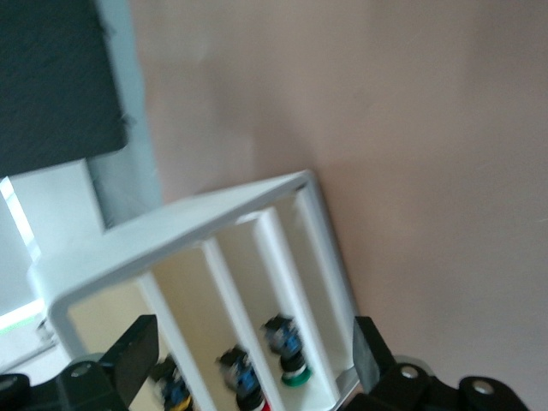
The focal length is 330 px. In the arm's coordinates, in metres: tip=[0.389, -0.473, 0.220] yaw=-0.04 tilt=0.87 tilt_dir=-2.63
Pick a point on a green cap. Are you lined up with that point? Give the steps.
Green cap: pixel (294, 376)
Going straight down, the gripper lands at: (440, 192)
Error right in the picture ≈ -0.075 m
Error up in the picture ≈ -0.226 m
Picture right, in the arm's axes = (cos(yaw), sin(yaw)) = (cos(-0.04), sin(-0.04)) = (0.999, -0.040)
Picture up, in the arm's axes = (-sin(yaw), cos(yaw)) = (0.040, 0.999)
Move = error right × picture right + error up × picture up = -0.075 × (0.999, -0.040) + (-0.226) × (0.040, 0.999) = (-0.084, -0.223) m
New position = tip + move = (0.389, -0.473) + (-0.084, -0.223) = (0.305, -0.696) m
Distance to move = √((-0.084)² + (-0.223)²) = 0.238 m
Lined up (within 0.02 m)? 0.238 ≥ 0.02, so no
